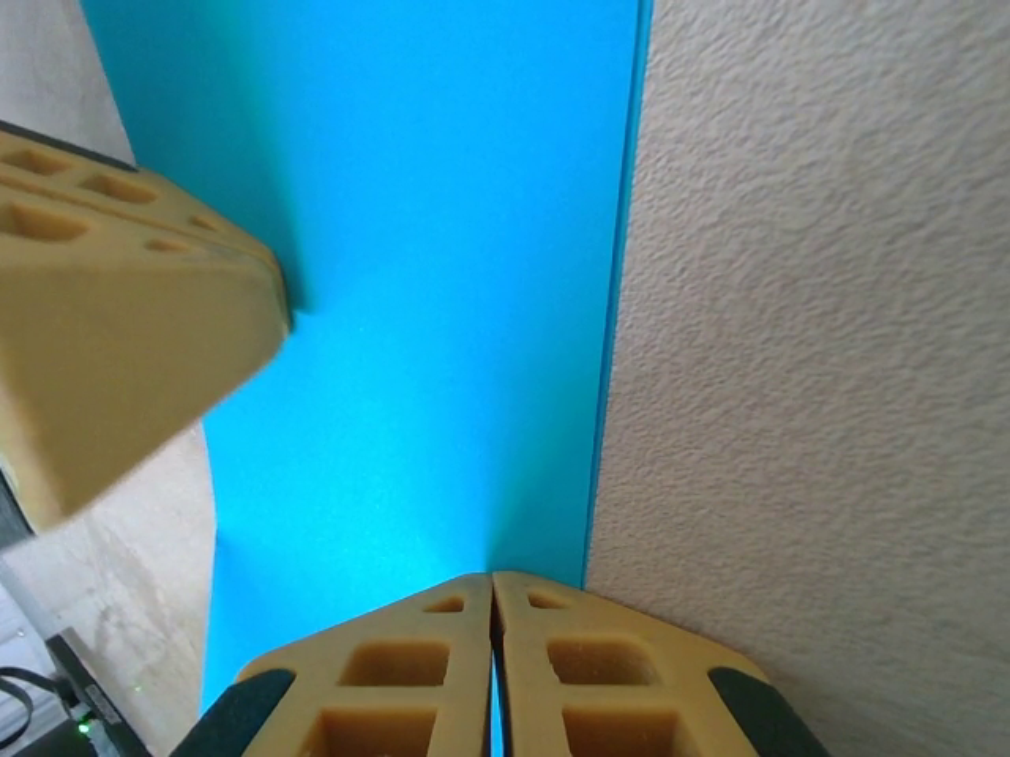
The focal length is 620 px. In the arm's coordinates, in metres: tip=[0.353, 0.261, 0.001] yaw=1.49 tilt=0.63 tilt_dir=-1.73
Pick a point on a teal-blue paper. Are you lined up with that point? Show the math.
Teal-blue paper: at (426, 156)
Where the gripper would land, going straight down: (505, 598)
Gap right in the picture ≈ -0.009 m
Gap up in the picture ≈ 0.062 m
Picture right, in the arm's axes = (cos(yaw), sin(yaw)) = (cos(1.49), sin(1.49)) = (0.081, 0.997)
Picture up, in the arm's axes = (-sin(yaw), cos(yaw)) = (-0.997, 0.081)
Move = gap right * picture right + gap up * picture up = -0.009 * (0.081, 0.997) + 0.062 * (-0.997, 0.081) = (-0.063, -0.004) m
Target = tip + move = (0.353, 0.261) + (-0.063, -0.004) = (0.290, 0.257) m
Length of the move = sqrt((-0.063)^2 + (-0.004)^2) = 0.063 m
Lined up (within 0.02 m)? 0.063 >= 0.02, so no
